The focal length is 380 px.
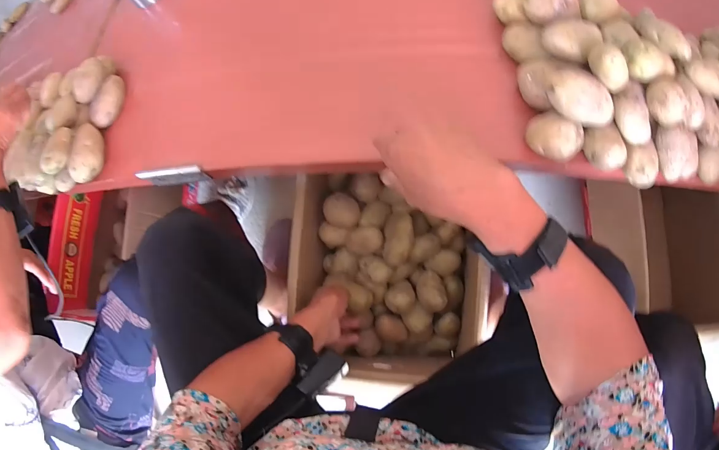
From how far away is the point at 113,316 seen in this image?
16.99 inches

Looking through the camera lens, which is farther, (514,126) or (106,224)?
(106,224)

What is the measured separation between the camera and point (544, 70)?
1.183 ft

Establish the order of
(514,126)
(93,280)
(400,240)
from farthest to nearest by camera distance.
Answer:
(93,280) > (400,240) > (514,126)

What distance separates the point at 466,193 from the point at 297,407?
0.303m

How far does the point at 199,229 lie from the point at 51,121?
34.1cm

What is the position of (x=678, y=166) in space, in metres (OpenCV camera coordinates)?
(0.360, -0.072, 0.308)

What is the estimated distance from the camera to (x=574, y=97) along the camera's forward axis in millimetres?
315

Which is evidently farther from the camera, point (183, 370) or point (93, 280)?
point (93, 280)

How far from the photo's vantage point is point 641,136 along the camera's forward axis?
32.2 cm

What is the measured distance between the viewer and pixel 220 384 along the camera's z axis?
33.2 centimetres

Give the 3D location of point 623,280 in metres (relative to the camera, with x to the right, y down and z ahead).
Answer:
(0.261, 0.050, 0.303)

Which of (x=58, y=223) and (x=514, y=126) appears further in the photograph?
(x=58, y=223)

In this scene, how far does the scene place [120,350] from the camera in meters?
0.442

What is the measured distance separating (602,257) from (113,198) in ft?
3.369

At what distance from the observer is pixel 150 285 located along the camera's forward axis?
36.7 cm

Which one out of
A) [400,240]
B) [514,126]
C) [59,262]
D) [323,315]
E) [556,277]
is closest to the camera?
[556,277]

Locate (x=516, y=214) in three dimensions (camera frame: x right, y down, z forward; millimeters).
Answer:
(111, -9, 251)

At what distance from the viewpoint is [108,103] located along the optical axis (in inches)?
18.30

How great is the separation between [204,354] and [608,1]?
648 mm

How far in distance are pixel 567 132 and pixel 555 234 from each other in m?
0.153

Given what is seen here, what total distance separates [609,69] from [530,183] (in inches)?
20.21

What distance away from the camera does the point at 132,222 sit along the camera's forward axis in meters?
0.601
